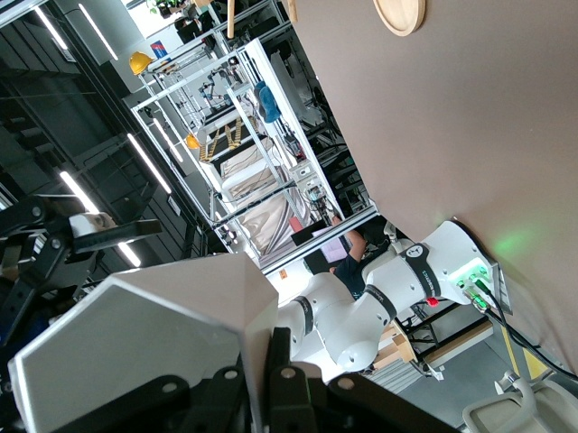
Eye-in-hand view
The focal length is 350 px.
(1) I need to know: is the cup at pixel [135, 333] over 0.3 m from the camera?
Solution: no
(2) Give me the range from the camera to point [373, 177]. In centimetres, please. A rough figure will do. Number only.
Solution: 133
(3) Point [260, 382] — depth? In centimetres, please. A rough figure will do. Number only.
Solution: 12
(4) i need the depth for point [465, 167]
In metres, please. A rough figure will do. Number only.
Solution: 0.66
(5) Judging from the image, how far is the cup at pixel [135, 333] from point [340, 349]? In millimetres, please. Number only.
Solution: 682
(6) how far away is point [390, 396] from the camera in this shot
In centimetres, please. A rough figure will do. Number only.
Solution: 10
